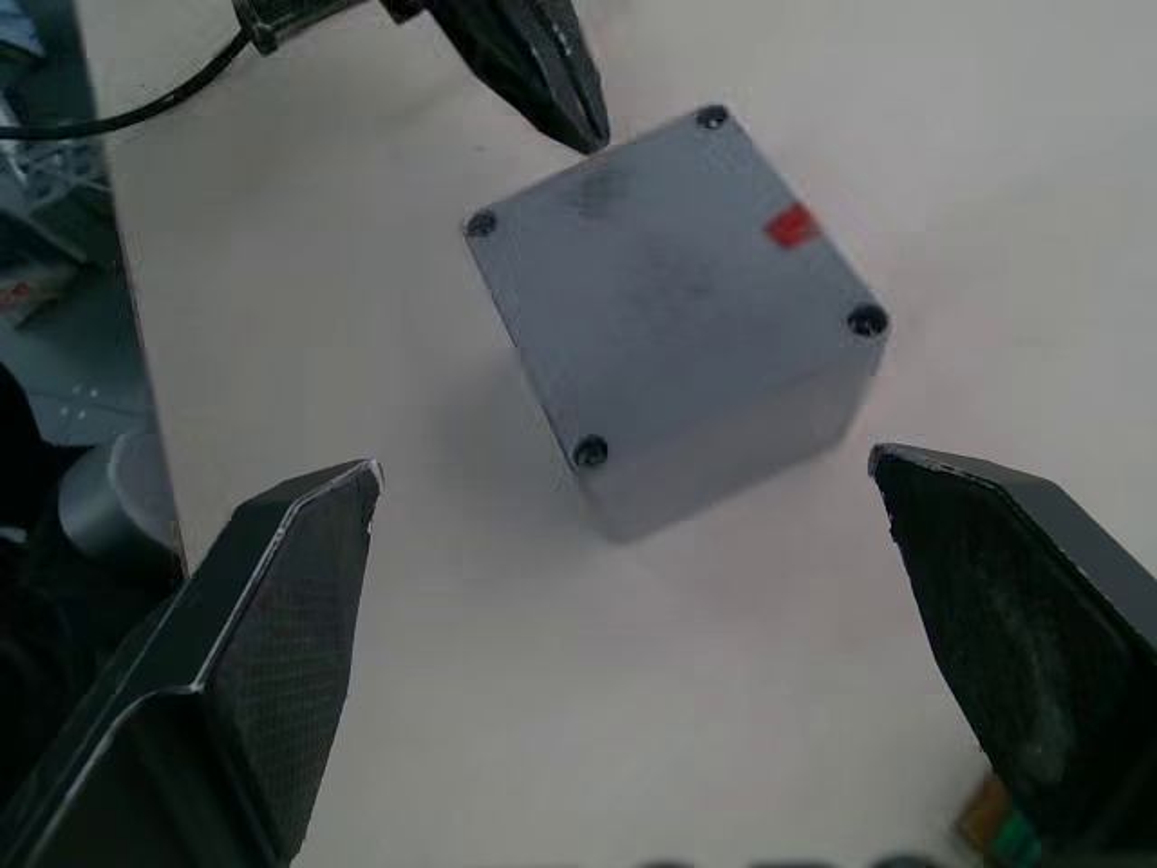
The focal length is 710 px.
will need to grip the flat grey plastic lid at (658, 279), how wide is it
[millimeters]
The flat grey plastic lid at (658, 279) has a width of 72 millimetres.
